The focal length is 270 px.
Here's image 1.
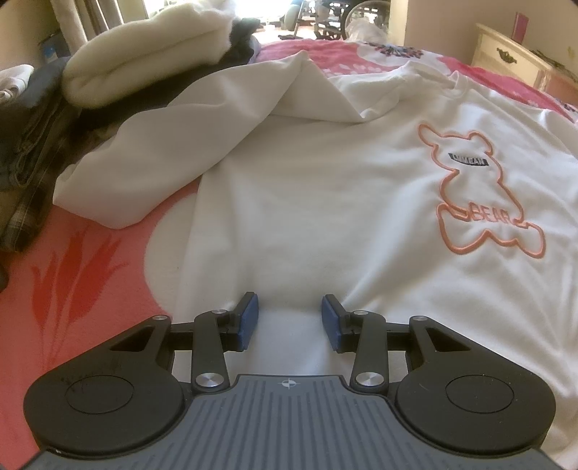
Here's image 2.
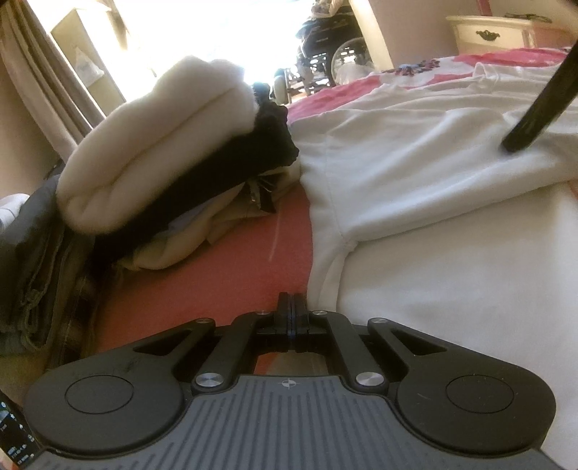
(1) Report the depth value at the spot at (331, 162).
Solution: 22.1 cm
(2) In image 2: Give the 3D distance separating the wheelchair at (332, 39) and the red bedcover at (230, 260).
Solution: 174.5 cm
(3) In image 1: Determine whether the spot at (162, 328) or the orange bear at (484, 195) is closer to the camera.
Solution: The spot at (162, 328)
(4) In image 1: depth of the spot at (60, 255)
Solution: 19.2 cm
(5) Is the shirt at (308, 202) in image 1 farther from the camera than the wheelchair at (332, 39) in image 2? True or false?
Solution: False
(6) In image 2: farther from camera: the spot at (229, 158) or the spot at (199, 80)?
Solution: The spot at (229, 158)
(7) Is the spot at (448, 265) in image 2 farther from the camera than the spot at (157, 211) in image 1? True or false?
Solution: False
